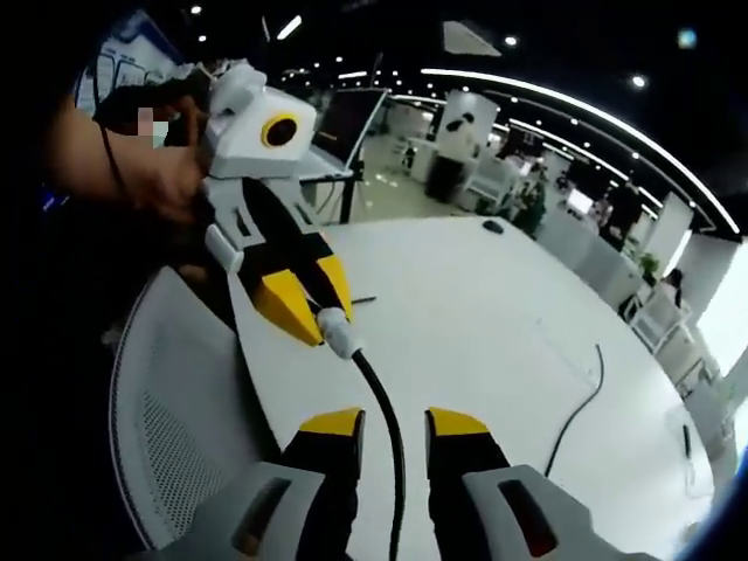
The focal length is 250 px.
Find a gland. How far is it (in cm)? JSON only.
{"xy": [337, 333], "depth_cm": 13.8}
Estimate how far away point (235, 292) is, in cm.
39.5
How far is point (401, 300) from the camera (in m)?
0.48
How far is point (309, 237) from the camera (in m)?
0.17
